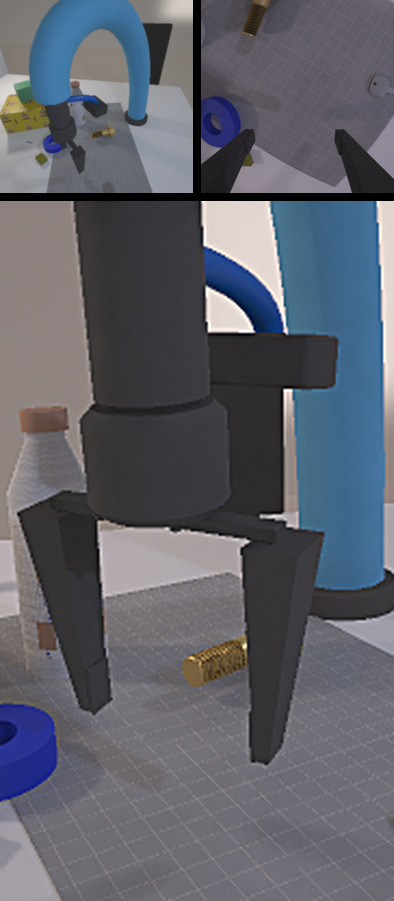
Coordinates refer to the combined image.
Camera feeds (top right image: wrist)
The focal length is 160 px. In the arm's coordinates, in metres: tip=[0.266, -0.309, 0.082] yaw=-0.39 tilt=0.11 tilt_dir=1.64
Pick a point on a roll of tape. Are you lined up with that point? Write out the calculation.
Roll of tape: at (225, 116)
Where the gripper would land: (297, 121)
Offset right in the image: about -0.091 m
Offset up in the image: about 0.007 m
Image right, in the arm's axes = (cos(yaw), sin(yaw)) = (cos(-0.39), sin(-0.39)) = (0.925, -0.380)
Image up, in the arm's axes = (-sin(yaw), cos(yaw)) = (0.380, 0.925)
Move = offset right * image right + offset up * image up = -0.091 * (0.925, -0.380) + 0.007 * (0.380, 0.925) = (-0.082, 0.041) m
New position = tip + move = (0.266, -0.309) + (-0.082, 0.041) = (0.184, -0.268) m
Length of the move = sqrt((-0.082)^2 + 0.041^2) = 0.092 m
Lined up (within 0.02 m)? 0.092 >= 0.02, so no
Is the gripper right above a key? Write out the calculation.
Key: at (382, 86)
Where the gripper would land: (297, 121)
Offset right in the image: about 0.106 m
Offset up in the image: about 0.041 m
Image right, in the arm's axes = (cos(yaw), sin(yaw)) = (cos(-0.39), sin(-0.39)) = (0.925, -0.380)
Image up, in the arm's axes = (-sin(yaw), cos(yaw)) = (0.380, 0.925)
Move = offset right * image right + offset up * image up = 0.106 * (0.925, -0.380) + 0.041 * (0.380, 0.925) = (0.114, -0.002) m
New position = tip + move = (0.266, -0.309) + (0.114, -0.002) = (0.380, -0.311) m
Length of the move = sqrt(0.114^2 + (-0.002)^2) = 0.114 m
Lined up (within 0.02 m)? 0.114 >= 0.02, so no
